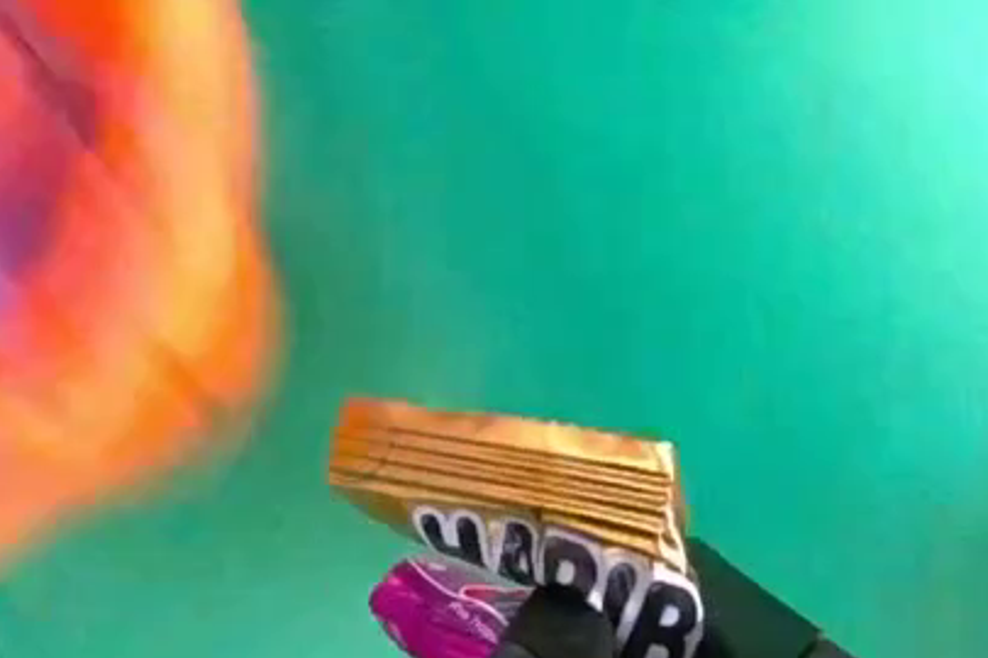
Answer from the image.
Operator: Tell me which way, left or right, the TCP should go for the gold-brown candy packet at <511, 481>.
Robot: Left
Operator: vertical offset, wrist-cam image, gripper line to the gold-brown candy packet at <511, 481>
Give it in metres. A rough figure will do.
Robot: 0.02 meters up
